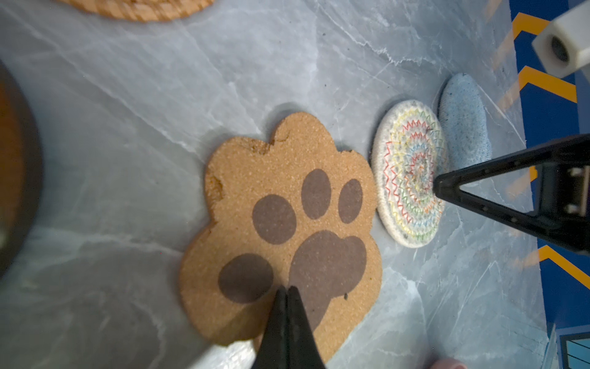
[request] What's the depth of the surface at (257, 191) in this frame?
A. 18.1 cm
B. 9.3 cm
[reply] B
[request] I need to know which is nearer the camera, the surface at (98, 64) or the surface at (335, 184).
A. the surface at (98, 64)
B. the surface at (335, 184)
[reply] A
[request] How far is the surface at (263, 251) from me, looking through this camera?
A. 6.1 cm
B. 2.6 cm
C. 4.0 cm
D. 9.4 cm
[reply] D
[request] How far does the surface at (50, 236) lie from the point of view of this shot?
A. 3.2 cm
B. 13.0 cm
C. 1.6 cm
D. 6.4 cm
[reply] D
[request] From this vantage point, how far off is the surface at (88, 19)?
A. 4.5 cm
B. 10.8 cm
C. 7.0 cm
D. 2.9 cm
[reply] C
[request] Work out how far the surface at (237, 77) is from the camera's viewpoint.
A. 9.6 cm
B. 16.1 cm
C. 27.2 cm
D. 5.7 cm
[reply] A
